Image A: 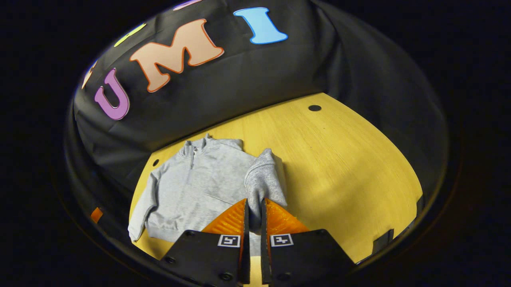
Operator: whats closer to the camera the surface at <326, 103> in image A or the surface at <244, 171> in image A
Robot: The surface at <244, 171> in image A is the nearer one.
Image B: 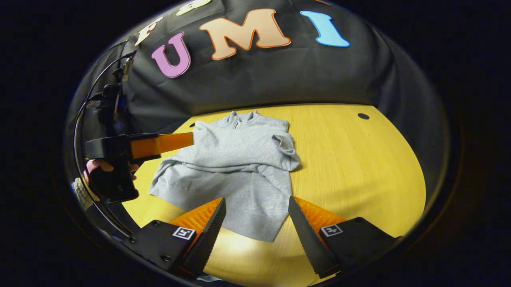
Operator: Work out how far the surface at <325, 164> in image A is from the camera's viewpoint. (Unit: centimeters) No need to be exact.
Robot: 29 centimetres from the camera.
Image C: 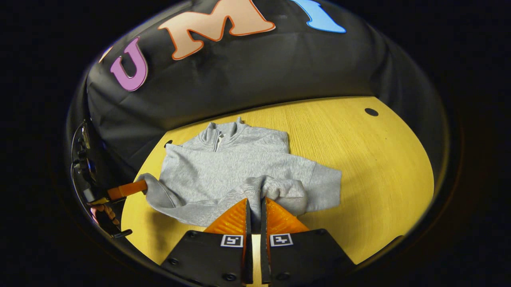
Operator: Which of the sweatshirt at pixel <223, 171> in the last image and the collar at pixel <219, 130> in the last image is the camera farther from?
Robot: The collar, it's more distant.
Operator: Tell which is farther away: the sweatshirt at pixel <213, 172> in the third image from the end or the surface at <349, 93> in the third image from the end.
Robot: Looks like the surface at <349, 93> in the third image from the end.
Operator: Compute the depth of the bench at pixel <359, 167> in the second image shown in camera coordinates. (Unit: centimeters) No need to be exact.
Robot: About 23 centimetres.
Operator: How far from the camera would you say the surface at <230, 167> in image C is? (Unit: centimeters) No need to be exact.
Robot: 27 centimetres.
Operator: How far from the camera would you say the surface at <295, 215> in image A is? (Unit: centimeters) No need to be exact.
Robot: The camera is 22 centimetres from the surface at <295, 215> in image A.
